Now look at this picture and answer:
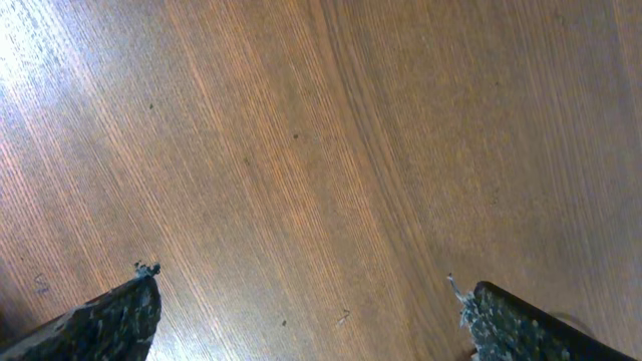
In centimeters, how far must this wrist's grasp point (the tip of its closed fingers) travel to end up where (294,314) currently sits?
21.0

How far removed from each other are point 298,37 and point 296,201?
0.134 m

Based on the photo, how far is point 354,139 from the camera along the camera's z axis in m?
0.279

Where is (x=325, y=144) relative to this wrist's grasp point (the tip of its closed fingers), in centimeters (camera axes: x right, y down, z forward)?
(0.4, -6.4, 18.0)

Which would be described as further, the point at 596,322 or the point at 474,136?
the point at 596,322

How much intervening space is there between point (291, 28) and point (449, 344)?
323mm

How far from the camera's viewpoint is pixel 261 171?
0.269 metres

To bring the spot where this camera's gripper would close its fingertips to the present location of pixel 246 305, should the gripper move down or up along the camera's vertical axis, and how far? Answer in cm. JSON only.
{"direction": "down", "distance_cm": 7.3}

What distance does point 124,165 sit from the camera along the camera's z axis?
252 mm

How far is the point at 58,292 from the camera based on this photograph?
254 mm

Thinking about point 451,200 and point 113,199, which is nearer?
point 113,199

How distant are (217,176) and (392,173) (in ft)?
0.489

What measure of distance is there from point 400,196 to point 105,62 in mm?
259

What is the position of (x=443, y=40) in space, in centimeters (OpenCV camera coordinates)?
(10.6, -12.3, 28.3)

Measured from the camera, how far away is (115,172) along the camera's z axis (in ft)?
0.826

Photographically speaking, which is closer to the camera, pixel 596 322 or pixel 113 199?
pixel 113 199

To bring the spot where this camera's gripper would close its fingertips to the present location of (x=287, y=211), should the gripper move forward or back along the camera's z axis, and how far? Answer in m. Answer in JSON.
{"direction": "forward", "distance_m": 0.181}

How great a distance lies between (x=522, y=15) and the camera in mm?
292

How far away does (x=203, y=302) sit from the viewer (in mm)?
273

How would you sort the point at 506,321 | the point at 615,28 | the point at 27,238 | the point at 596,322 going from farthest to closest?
the point at 596,322
the point at 615,28
the point at 27,238
the point at 506,321

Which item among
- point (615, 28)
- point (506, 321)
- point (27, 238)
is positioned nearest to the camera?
point (506, 321)

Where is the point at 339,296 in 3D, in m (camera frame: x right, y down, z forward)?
(0.015, 0.103, 0.291)

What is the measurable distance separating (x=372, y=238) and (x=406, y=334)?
10.1 centimetres

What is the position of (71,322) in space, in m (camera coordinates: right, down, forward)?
(-0.050, 0.028, 0.065)

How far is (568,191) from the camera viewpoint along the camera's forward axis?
1.043 ft

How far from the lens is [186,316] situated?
0.271 m

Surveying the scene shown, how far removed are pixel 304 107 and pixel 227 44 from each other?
0.078 metres
